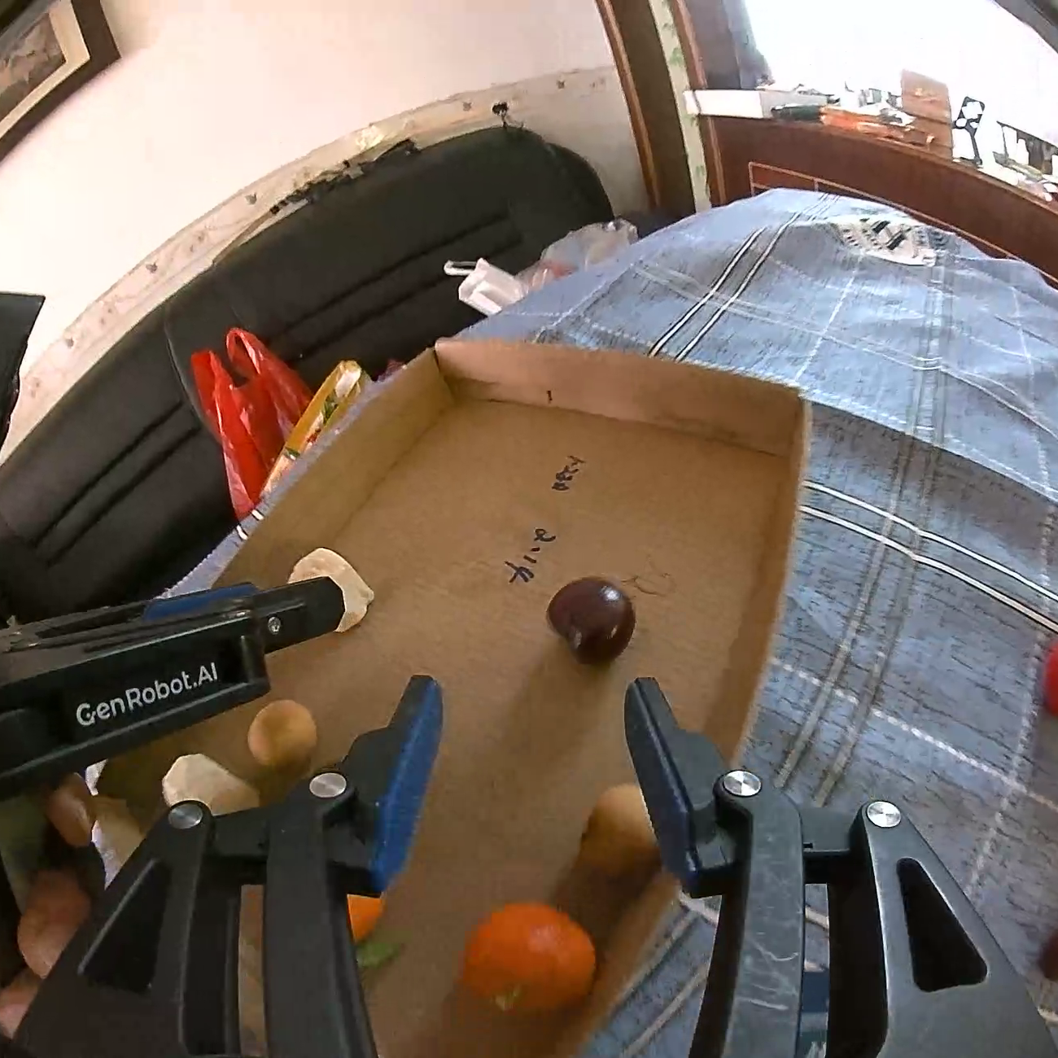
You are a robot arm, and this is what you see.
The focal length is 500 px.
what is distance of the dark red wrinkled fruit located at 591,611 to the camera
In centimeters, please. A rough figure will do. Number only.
16
